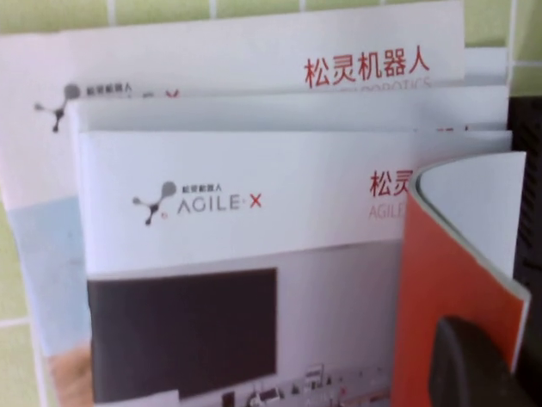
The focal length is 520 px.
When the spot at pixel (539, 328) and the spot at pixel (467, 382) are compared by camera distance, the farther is the spot at pixel (539, 328).
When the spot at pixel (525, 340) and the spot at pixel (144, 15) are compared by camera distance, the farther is the spot at pixel (144, 15).
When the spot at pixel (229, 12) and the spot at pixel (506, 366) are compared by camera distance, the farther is the spot at pixel (229, 12).
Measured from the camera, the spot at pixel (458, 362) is 9.3cm away.
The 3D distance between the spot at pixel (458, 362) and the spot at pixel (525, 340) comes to 1.7cm.
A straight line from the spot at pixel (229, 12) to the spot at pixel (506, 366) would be 17.4cm long.
